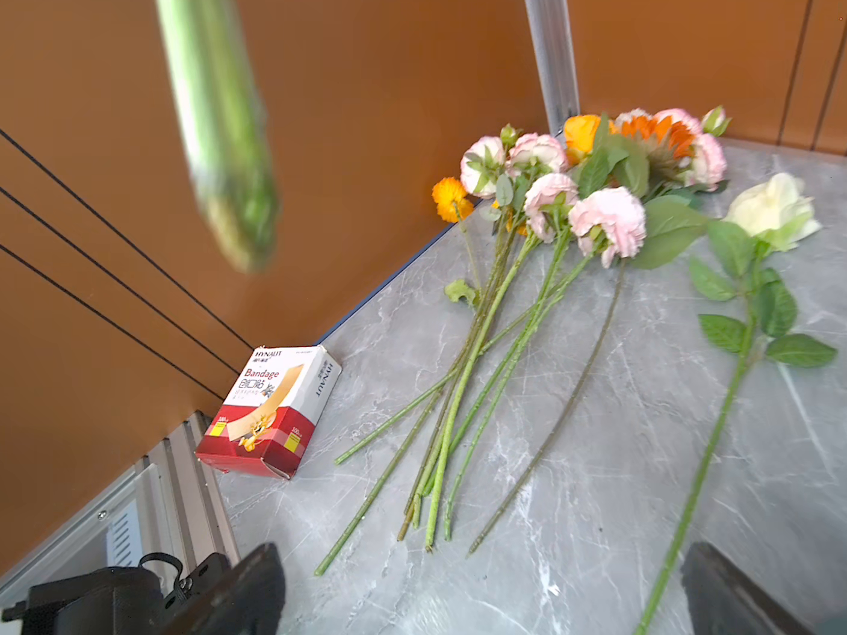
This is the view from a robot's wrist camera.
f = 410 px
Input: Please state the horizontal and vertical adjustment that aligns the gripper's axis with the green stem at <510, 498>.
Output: right: 2.7 cm, down: 18.3 cm
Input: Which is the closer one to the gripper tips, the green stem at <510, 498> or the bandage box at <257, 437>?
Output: green stem
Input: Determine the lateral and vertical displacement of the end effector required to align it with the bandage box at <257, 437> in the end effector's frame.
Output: left: 22.8 cm, down: 19.3 cm
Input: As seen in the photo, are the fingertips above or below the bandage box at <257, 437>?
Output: below
